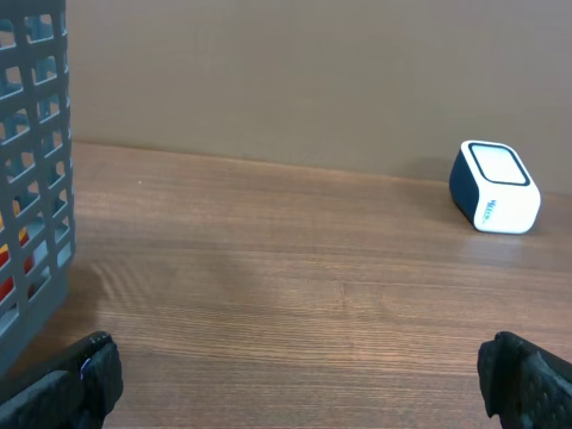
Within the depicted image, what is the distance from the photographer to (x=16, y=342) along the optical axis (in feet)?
0.86

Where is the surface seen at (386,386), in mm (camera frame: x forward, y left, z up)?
(289, -77, -131)

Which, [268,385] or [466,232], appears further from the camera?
[466,232]

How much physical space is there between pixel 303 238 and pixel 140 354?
0.21 m

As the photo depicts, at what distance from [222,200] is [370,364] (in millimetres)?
281

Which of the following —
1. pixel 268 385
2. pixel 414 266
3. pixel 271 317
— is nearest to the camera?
pixel 268 385

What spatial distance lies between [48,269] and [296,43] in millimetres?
418

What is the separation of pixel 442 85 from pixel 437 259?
27.8 cm

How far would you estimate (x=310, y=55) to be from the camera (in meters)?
0.55

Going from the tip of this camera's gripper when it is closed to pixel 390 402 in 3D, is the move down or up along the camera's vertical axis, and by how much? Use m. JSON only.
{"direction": "down", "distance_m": 0.103}

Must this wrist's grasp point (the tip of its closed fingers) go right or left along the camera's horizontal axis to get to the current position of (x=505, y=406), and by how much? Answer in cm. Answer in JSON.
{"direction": "right", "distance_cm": 4.6}

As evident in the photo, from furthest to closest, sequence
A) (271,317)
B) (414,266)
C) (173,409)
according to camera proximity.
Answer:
(414,266), (271,317), (173,409)

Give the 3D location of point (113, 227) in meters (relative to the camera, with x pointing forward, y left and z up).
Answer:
(0.429, 0.186, -0.014)

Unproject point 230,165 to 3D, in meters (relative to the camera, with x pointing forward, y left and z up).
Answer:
(0.596, 0.084, 0.075)

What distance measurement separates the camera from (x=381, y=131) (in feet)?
1.97

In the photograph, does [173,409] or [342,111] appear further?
[342,111]

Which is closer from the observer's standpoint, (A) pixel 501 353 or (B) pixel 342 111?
(A) pixel 501 353

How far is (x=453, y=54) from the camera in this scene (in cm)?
53.8

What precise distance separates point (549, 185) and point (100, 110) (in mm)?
747

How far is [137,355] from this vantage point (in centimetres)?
29.2

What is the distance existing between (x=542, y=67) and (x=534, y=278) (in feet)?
1.06

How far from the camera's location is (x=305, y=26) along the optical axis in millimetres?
527

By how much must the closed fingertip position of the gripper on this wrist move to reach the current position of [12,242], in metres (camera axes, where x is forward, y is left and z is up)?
(0.140, 0.166, 0.017)

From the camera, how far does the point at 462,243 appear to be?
474 mm

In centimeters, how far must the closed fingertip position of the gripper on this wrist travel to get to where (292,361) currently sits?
22.0

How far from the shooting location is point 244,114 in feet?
1.95

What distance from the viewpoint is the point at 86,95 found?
58.7 centimetres
